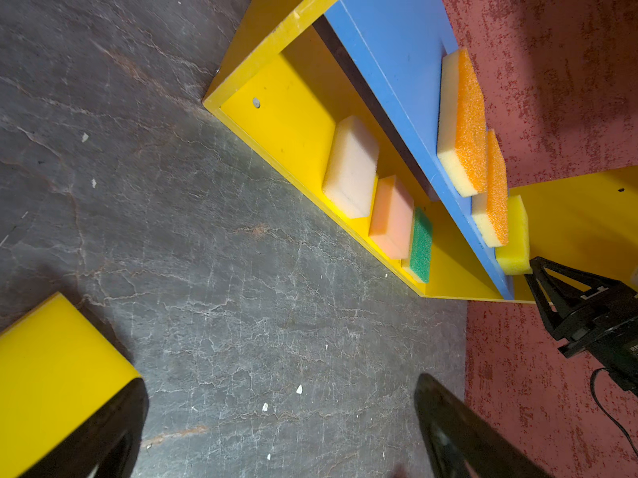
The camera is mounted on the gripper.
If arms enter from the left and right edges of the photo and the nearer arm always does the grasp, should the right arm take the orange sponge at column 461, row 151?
yes

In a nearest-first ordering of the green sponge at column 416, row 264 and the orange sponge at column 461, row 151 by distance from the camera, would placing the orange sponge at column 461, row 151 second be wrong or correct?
wrong

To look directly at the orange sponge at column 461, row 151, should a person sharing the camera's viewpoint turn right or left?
right

